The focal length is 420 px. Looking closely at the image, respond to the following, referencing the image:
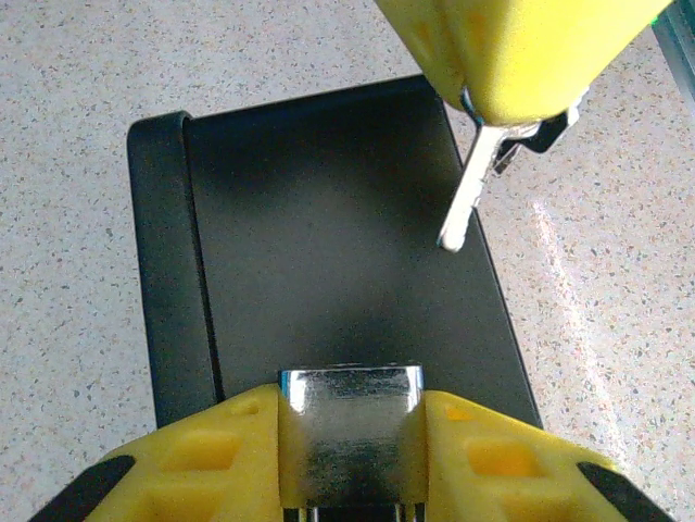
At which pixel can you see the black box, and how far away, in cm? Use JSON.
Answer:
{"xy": [326, 239], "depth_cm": 10.7}

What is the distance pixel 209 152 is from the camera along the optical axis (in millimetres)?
114

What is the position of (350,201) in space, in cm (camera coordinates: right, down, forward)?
(0.1, -1.5, 10.9)

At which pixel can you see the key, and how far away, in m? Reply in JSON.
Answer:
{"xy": [466, 201], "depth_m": 0.067}

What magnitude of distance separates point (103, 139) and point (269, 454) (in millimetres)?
315

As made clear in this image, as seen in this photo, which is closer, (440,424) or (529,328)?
(440,424)

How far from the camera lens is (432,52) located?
0.068 meters

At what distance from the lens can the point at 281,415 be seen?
0.083 metres

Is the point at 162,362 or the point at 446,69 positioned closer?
the point at 446,69

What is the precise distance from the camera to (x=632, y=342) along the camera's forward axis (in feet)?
0.868

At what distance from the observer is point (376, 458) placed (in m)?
0.080

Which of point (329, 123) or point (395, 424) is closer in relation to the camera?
point (395, 424)

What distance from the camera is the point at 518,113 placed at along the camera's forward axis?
0.064m

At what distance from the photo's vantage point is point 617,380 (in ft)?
0.852

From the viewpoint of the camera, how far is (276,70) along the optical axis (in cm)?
31.8

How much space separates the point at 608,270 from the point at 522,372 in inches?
8.68

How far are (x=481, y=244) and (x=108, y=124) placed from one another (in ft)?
1.027

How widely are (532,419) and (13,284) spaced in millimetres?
334

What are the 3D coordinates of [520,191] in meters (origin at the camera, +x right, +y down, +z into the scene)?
(0.119, -0.047, 0.289)

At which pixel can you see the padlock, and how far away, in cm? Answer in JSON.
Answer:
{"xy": [351, 440], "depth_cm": 8.1}
